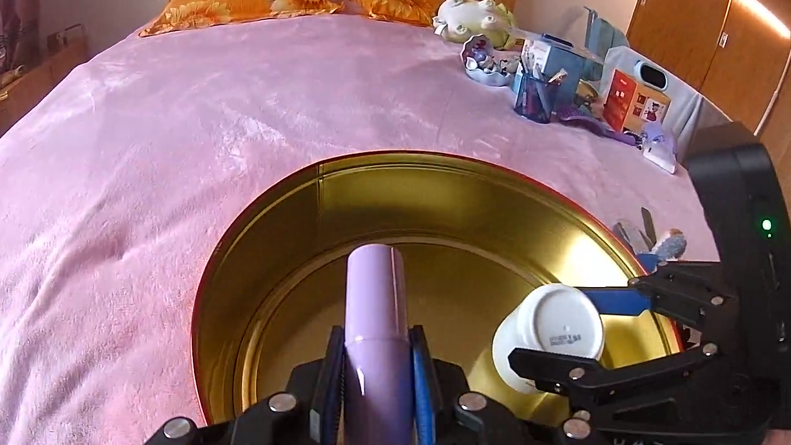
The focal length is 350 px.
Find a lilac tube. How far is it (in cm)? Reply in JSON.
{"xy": [378, 312], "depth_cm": 11.0}
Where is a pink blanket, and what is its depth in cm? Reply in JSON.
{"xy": [155, 154], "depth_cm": 35.6}
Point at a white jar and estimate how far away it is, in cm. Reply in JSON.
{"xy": [549, 329], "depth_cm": 17.2}
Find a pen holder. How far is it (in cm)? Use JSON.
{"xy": [535, 95], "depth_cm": 60.8}
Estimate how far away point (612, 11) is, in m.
1.497
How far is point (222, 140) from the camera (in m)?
0.385
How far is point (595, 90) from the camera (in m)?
0.915
